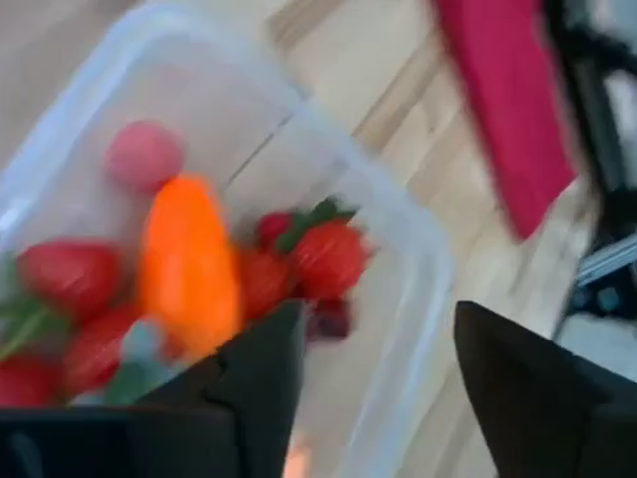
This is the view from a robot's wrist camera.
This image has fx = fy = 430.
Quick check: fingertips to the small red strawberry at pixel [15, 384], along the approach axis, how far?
12 mm
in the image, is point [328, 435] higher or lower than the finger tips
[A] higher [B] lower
[B] lower
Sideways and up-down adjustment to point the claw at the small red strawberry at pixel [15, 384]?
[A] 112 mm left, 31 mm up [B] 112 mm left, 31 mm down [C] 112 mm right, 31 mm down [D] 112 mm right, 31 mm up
[B] 112 mm left, 31 mm down
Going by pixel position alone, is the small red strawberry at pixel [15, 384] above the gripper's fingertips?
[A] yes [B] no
[B] no
